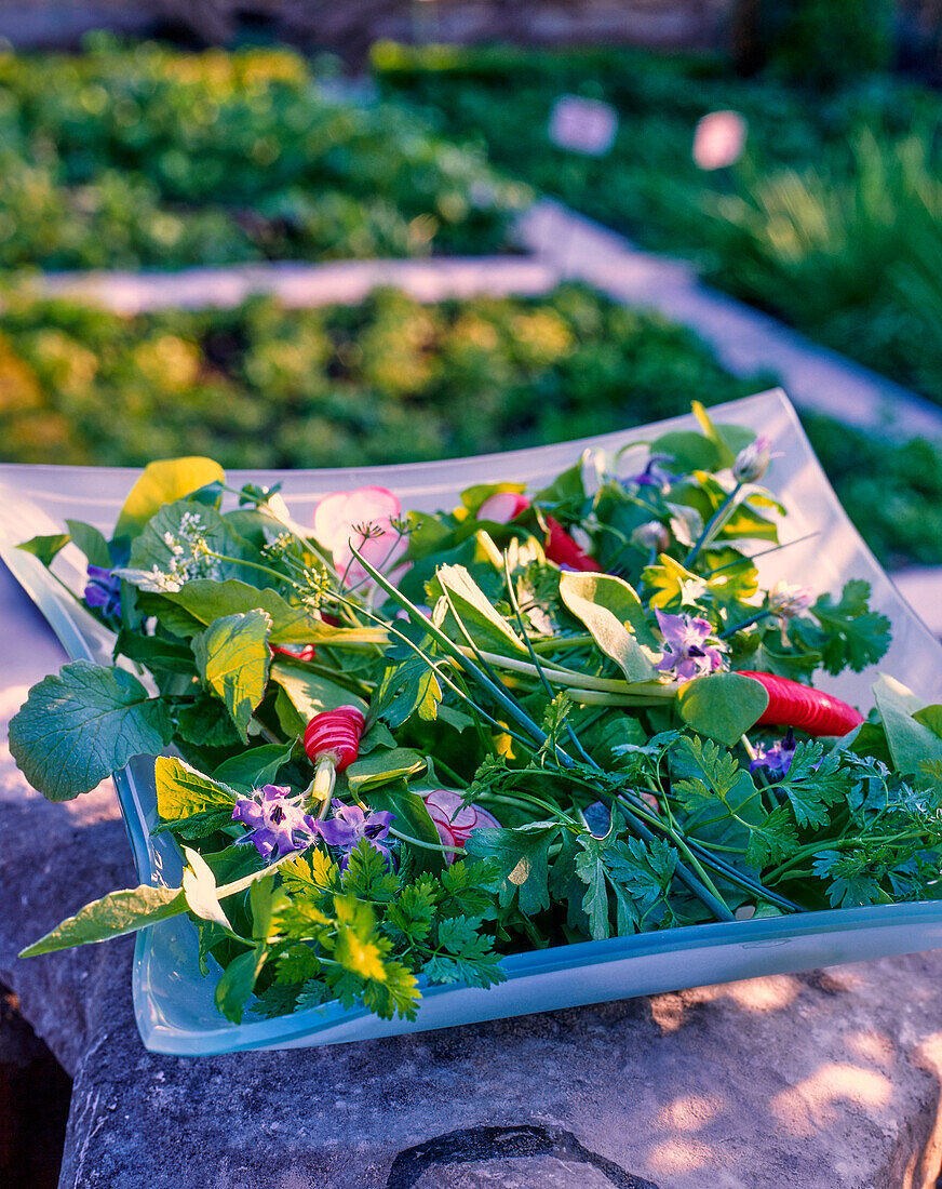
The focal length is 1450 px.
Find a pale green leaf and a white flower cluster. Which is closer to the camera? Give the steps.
Pale green leaf: at (110, 918), depth ≈ 45.1 cm
White flower cluster: at (178, 560), depth ≈ 57.1 cm
Depths: 45.1 < 57.1
Closer: pale green leaf
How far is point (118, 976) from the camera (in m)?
0.606
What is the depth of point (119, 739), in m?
0.529
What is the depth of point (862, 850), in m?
0.519
